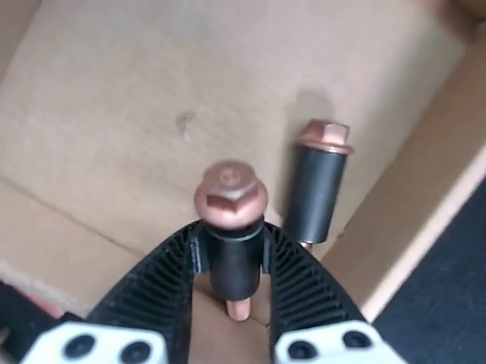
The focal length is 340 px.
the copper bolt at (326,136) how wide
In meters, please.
0.012 m
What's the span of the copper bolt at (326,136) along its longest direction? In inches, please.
0.7 in
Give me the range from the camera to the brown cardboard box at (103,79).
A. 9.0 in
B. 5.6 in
B
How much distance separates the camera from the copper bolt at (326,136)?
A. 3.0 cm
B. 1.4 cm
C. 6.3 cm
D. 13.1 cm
D
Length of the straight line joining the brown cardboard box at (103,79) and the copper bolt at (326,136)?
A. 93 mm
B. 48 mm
A
